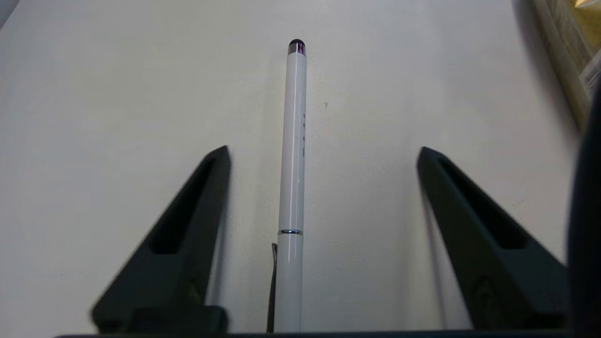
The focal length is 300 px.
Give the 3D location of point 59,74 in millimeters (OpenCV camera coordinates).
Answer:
(-117, -47, 143)

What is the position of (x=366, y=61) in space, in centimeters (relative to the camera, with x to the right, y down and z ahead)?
(3.0, -5.5, 14.8)

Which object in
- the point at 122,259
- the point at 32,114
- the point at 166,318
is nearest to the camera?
the point at 166,318

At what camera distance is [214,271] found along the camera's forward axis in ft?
0.37

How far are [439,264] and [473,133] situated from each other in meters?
0.06

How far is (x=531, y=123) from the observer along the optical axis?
0.446ft

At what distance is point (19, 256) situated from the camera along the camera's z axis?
11.3 cm

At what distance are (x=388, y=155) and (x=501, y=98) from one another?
0.06m

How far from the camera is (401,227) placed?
0.390 feet

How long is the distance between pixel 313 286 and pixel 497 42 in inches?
5.89

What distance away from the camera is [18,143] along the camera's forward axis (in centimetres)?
13.0

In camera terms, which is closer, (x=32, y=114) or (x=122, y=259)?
(x=122, y=259)

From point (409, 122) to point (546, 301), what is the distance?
3.46 inches

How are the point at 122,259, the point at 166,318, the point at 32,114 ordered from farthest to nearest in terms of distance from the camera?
the point at 32,114, the point at 122,259, the point at 166,318

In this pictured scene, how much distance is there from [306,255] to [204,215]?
0.04 metres

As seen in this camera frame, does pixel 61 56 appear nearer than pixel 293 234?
No

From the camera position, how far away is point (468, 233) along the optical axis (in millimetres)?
85

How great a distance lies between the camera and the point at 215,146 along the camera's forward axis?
0.13 meters

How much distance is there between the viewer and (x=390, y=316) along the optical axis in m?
0.11

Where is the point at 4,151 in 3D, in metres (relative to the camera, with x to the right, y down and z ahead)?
(-0.128, -0.009, 0.129)

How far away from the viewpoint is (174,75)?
14.4 cm

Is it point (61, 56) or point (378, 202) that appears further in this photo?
point (61, 56)

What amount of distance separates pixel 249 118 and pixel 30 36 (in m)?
0.12
